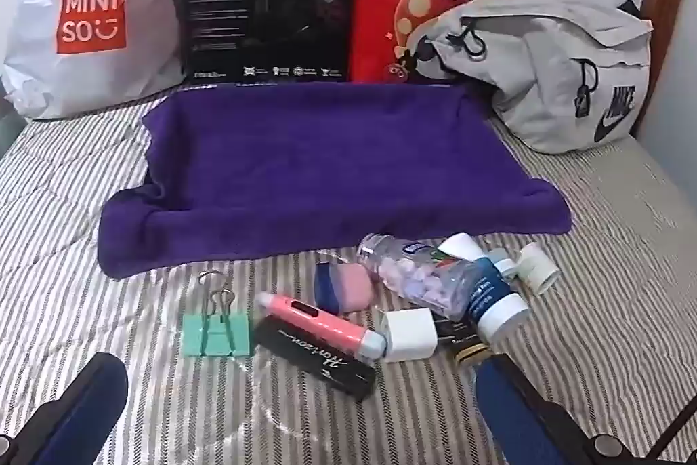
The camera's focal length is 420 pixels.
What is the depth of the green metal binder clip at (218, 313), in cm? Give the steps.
Real size ≈ 3.6 cm
Opposite edges: (189, 314), (247, 313)
Size in the image = √((247 - 189)² + (314 - 313)²) = 58 px
Depth = focal length × real size / size in the image = 420 × 3.6 / 58 = 26.1 cm
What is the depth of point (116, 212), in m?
0.270
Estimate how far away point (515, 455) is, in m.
0.079
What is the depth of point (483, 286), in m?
0.253
